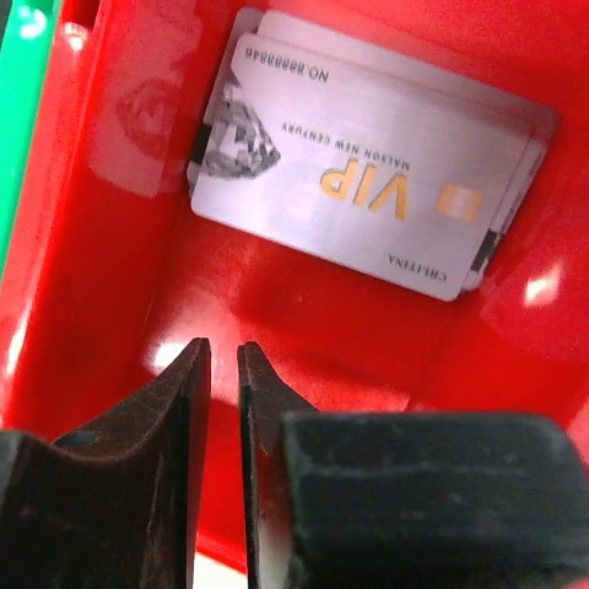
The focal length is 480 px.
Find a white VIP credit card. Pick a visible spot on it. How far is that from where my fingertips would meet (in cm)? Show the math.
Where the fingertips would meet: at (232, 345), depth ~ 14.9 cm
White VIP credit card: at (378, 172), depth ~ 13.9 cm
Forward = object depth - fingertip depth = 13.9 - 14.9 = -1.0 cm
Right of the fingertips ~ 4.2 cm
Down from the fingertips ~ -5.1 cm
Straight-line distance = sqrt(forward**2 + right**2 + down**2) = sqrt((-1.0)**2 + 4.2**2 + (-5.1)**2) = 6.7 cm
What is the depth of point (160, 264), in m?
0.17
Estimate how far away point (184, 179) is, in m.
0.16
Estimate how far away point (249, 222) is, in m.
0.15
